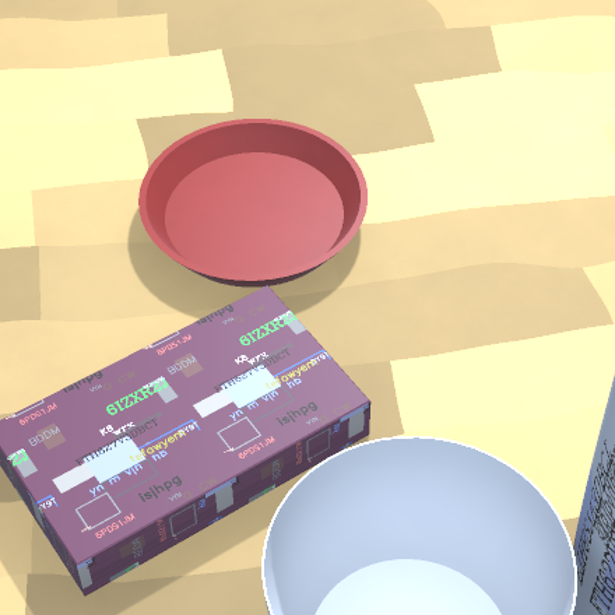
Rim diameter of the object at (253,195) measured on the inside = 12.9 centimeters
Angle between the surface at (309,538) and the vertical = 14 deg
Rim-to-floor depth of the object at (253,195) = 1.6 centimeters
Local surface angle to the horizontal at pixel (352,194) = 57 deg
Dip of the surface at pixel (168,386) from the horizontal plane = 0 deg
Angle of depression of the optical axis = 49 deg
